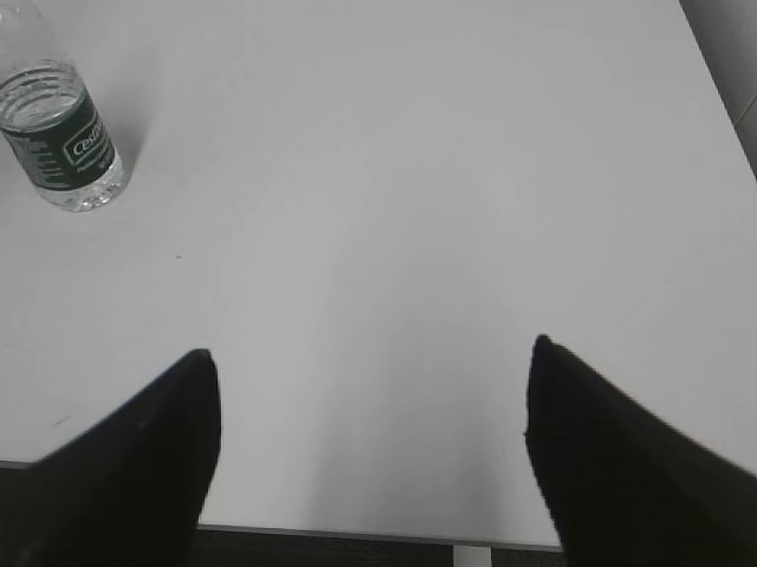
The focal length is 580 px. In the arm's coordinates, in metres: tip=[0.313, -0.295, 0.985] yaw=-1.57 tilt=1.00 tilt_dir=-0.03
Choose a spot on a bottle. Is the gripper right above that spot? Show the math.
Bottle: pixel (51, 124)
Spot straight below the gripper: (348, 534)
Gap right in the image ≈ -0.178 m
Gap up in the image ≈ 0.214 m
Image right, in the arm's axes = (cos(yaw), sin(yaw)) = (cos(-1.57), sin(-1.57)) = (0.001, -1.000)
Image up, in the arm's axes = (-sin(yaw), cos(yaw)) = (1.000, 0.001)
Move = gap right * image right + gap up * image up = -0.178 * (0.001, -1.000) + 0.214 * (1.000, 0.001) = (0.214, 0.178) m
New position = tip + move = (0.313, -0.295) + (0.214, 0.178) = (0.527, -0.117) m
Distance to move = sqrt(0.214^2 + 0.178^2) = 0.278 m
Lined up (within 0.02 m)? 0.278 >= 0.02, so no
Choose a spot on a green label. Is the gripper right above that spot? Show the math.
Green label: pixel (64, 156)
Spot straight below the gripper: (348, 534)
Gap right in the image ≈ -0.179 m
Gap up in the image ≈ 0.211 m
Image right, in the arm's axes = (cos(yaw), sin(yaw)) = (cos(-1.57), sin(-1.57)) = (0.001, -1.000)
Image up, in the arm's axes = (-sin(yaw), cos(yaw)) = (1.000, 0.001)
Move = gap right * image right + gap up * image up = -0.179 * (0.001, -1.000) + 0.211 * (1.000, 0.001) = (0.211, 0.179) m
New position = tip + move = (0.313, -0.295) + (0.211, 0.179) = (0.524, -0.116) m
Distance to move = sqrt(0.211^2 + 0.179^2) = 0.277 m
Lined up (within 0.02 m)? 0.277 >= 0.02, so no
